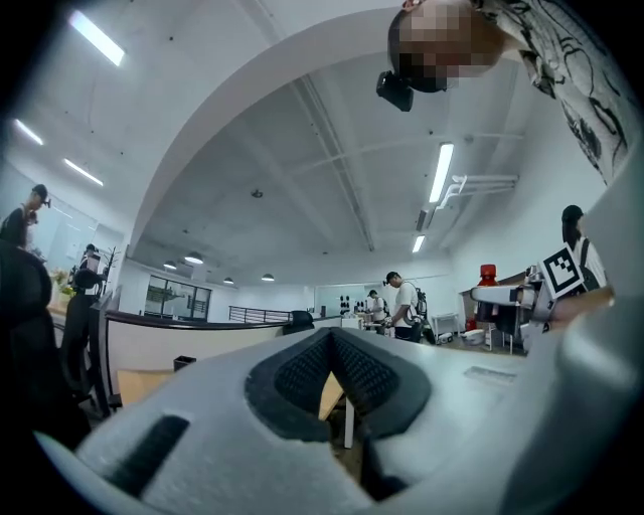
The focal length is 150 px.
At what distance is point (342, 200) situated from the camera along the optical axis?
3.41 metres

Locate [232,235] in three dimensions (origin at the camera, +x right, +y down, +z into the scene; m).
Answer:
(-3.285, -0.619, 4.830)

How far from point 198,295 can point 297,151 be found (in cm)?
764.2

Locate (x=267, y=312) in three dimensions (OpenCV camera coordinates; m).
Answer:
(-2.679, 2.680, 6.359)

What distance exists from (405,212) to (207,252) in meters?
7.79

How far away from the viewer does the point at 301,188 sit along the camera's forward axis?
3.06 meters

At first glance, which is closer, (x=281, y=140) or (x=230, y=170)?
(x=281, y=140)

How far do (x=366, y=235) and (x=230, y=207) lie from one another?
13.124 feet

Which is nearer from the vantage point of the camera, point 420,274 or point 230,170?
point 230,170

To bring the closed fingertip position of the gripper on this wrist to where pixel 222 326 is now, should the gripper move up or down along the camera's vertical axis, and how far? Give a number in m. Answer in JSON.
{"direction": "down", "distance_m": 0.463}

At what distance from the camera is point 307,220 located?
4.21 metres

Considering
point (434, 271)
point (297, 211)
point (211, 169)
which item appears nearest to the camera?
point (211, 169)

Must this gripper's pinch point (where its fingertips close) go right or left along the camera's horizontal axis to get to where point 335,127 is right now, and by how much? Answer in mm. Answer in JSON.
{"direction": "right", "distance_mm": 116}

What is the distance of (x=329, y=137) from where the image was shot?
6.158 ft

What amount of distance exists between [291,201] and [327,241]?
88.02 inches

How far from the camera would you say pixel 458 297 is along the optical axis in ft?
13.79

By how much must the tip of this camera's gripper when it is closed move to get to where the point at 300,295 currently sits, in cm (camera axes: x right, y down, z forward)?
(-109.6, 171.0, 607.8)

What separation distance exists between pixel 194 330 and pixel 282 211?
3.52m

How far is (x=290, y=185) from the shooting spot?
293.6 cm

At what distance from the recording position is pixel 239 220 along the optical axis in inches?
161.43

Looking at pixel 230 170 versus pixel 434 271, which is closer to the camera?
pixel 230 170

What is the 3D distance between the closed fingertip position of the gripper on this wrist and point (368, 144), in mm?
2588

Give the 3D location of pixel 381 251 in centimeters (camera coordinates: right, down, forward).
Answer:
(219.4, -5.7, 577.8)

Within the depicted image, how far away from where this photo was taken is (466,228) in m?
3.77

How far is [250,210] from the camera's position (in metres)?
3.71

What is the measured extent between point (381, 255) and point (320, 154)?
446.8cm

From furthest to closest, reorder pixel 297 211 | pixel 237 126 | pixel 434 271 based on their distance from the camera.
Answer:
pixel 434 271, pixel 297 211, pixel 237 126
